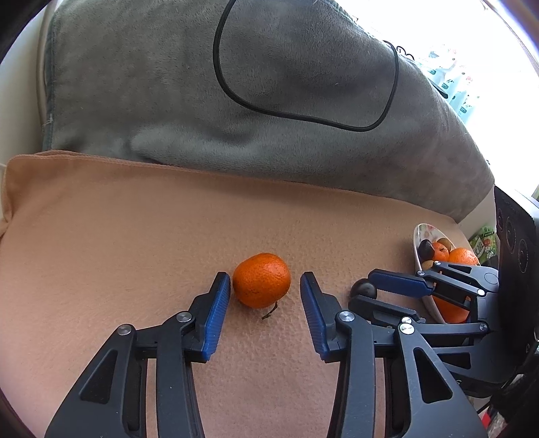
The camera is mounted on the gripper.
What's the z-distance of the small orange mandarin from the camera?
=> Approximately 11.4cm
What's the z-distance of the grey blanket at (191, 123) from the camera?
=> Approximately 15.8cm
What's the z-distance of the short dry stem from the camera?
=> Approximately 12.6cm
need width of the small orange mandarin
=> Approximately 3.3cm
